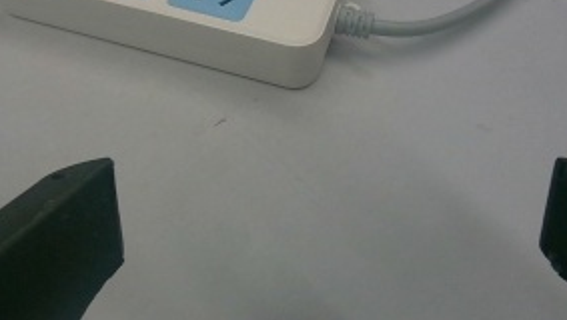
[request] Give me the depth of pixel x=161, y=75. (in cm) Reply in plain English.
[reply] The camera depth at pixel x=161, y=75 is 19.8 cm.
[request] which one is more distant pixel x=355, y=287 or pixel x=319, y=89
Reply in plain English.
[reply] Ranking pixel x=355, y=287 and pixel x=319, y=89 by depth, the farther comes out as pixel x=319, y=89.
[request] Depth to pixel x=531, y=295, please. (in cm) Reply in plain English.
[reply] The range from the camera to pixel x=531, y=295 is 15.2 cm.
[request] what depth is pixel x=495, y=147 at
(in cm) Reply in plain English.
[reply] The camera depth at pixel x=495, y=147 is 18.1 cm.
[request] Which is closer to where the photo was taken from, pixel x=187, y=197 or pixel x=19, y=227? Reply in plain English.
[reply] From the camera's viewpoint, the closer of pixel x=187, y=197 and pixel x=19, y=227 is pixel x=19, y=227.
